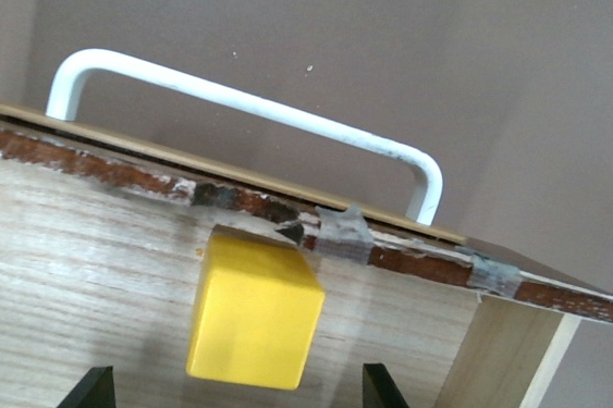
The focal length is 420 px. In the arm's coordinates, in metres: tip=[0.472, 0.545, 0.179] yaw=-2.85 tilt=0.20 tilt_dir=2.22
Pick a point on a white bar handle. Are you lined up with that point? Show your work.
White bar handle: pixel (244, 109)
Where the gripper would land: (239, 370)
Error right in the picture ≈ 0.006 m
Error up in the picture ≈ 0.097 m
Picture right, in the arm's axes = (cos(yaw), sin(yaw)) = (cos(-2.85), sin(-2.85)) = (-0.958, -0.287)
Picture up, in the arm's axes = (-sin(yaw), cos(yaw)) = (0.287, -0.958)
Move = error right × picture right + error up × picture up = 0.006 × (-0.958, -0.287) + 0.097 × (0.287, -0.958) = (0.022, -0.095) m
Target = tip + move = (0.472, 0.545) + (0.022, -0.095) = (0.494, 0.450) m
Distance to move = √(0.022² + (-0.095)²) = 0.098 m
Lined up (within 0.02 m)? 0.098 ≥ 0.02, so no
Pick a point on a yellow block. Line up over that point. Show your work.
Yellow block: pixel (255, 307)
Where the gripper would land: (239, 370)
Error right in the picture ≈ 0.007 m
Error up in the picture ≈ 0.027 m
Picture right, in the arm's axes = (cos(yaw), sin(yaw)) = (cos(-2.85), sin(-2.85)) = (-0.958, -0.287)
Picture up, in the arm's axes = (-sin(yaw), cos(yaw)) = (0.287, -0.958)
Move = error right × picture right + error up × picture up = 0.007 × (-0.958, -0.287) + 0.027 × (0.287, -0.958) = (0.001, -0.028) m
Target = tip + move = (0.472, 0.545) + (0.001, -0.028) = (0.473, 0.517) m
Distance to move = √(0.001² + (-0.028)²) = 0.028 m
Already lined up (within 0.02 m)? 0.028 ≥ 0.02, so no
